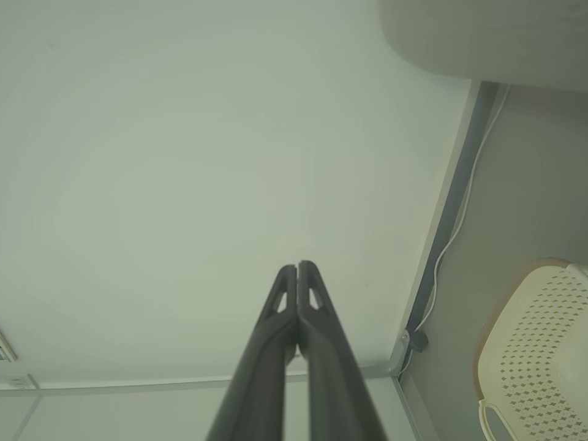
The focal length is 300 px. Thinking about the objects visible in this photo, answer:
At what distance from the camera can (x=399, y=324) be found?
102.1cm

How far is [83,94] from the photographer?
0.60 metres

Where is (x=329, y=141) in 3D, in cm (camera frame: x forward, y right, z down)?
(71.7, 8.0, -18.6)

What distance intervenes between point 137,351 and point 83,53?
816 millimetres

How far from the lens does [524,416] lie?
0.46 meters

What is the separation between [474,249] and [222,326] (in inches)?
29.68

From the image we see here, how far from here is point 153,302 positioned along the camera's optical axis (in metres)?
0.84

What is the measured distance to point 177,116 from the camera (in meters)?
0.65

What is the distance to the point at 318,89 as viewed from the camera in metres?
0.67

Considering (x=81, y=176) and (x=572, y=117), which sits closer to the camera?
(x=572, y=117)

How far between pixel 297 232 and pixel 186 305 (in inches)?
15.61

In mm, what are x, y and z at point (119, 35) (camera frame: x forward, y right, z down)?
(571, -328, -345)

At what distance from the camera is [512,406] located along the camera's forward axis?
472mm

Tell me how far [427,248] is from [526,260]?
0.967ft

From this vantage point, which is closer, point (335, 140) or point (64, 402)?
point (335, 140)

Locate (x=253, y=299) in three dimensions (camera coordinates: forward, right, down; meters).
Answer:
(0.887, -0.125, 0.235)

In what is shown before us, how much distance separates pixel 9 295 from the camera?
2.544 ft

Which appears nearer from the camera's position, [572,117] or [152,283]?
[572,117]

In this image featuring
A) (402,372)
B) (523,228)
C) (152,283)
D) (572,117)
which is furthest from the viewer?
(402,372)

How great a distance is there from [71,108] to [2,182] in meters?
0.25

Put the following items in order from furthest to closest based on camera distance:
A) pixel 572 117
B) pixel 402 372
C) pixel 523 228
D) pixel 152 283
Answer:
pixel 402 372
pixel 152 283
pixel 523 228
pixel 572 117

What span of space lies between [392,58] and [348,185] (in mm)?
289

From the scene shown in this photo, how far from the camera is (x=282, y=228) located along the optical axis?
31.49 inches
